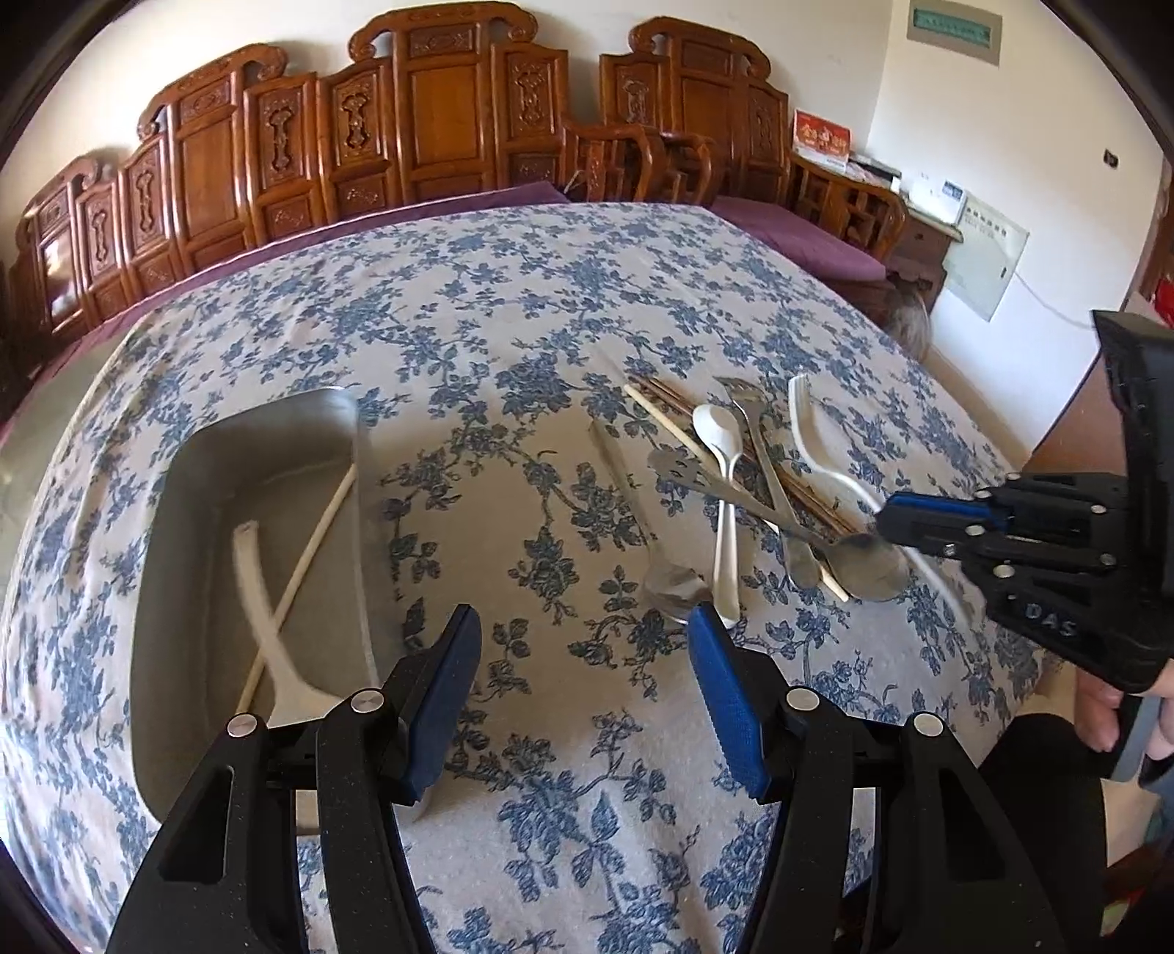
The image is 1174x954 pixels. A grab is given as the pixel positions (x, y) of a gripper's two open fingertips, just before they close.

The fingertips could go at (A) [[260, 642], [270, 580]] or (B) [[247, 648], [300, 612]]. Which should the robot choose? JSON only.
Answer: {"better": "B", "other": "too_narrow"}

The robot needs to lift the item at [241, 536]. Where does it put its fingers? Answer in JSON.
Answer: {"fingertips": [[241, 627], [291, 593]]}

